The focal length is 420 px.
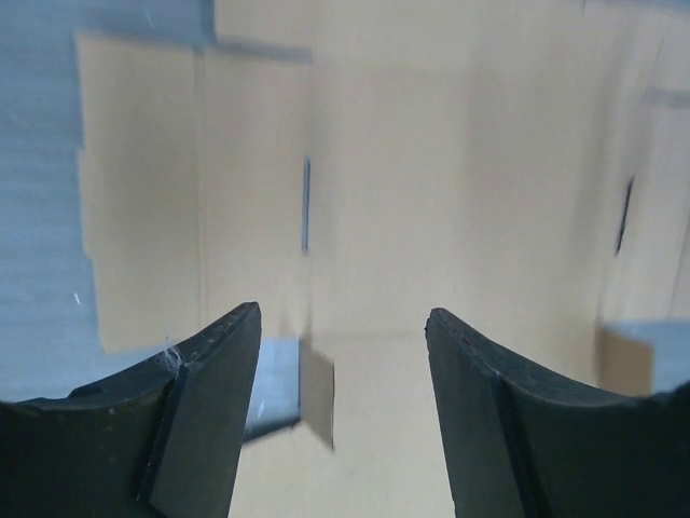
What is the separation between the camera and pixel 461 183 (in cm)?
29.7

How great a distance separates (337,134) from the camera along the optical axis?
0.27 m

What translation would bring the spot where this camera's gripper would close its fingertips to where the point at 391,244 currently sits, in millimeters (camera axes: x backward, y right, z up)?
(-144, 34, 28)

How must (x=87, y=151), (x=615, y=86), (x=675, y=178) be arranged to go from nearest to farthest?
(x=87, y=151) < (x=615, y=86) < (x=675, y=178)

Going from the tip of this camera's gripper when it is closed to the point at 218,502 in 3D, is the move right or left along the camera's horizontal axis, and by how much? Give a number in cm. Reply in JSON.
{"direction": "left", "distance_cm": 2.9}

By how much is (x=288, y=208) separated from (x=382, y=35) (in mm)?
124

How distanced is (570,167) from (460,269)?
11.3cm

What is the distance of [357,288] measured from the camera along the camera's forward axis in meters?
0.29

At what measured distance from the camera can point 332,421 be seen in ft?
1.02

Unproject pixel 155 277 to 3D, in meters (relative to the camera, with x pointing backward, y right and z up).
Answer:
(-0.262, -0.118, -0.010)

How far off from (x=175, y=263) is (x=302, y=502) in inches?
8.01

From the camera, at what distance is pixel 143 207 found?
25.2 cm

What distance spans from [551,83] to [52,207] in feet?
1.09

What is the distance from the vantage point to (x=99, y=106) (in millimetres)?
236

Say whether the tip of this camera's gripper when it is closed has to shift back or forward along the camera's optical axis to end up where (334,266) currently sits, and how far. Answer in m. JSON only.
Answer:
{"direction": "forward", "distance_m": 0.138}

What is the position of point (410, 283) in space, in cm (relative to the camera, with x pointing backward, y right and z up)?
(-30.3, 4.6, -1.6)

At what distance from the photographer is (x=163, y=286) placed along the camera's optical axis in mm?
264

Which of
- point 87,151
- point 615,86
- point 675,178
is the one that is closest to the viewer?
point 87,151

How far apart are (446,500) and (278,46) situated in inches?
14.37

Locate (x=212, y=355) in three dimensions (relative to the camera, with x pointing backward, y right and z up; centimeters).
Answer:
(-9.8, -3.1, -2.2)

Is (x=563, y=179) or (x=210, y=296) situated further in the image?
(x=563, y=179)

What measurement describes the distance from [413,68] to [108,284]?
23.5 cm

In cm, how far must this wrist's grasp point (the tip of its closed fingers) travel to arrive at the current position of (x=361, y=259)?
14.3

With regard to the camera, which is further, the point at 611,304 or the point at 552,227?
the point at 611,304

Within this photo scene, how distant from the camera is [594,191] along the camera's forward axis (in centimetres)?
32.3

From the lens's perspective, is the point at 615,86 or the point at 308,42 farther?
the point at 615,86

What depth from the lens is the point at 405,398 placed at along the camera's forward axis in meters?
0.32
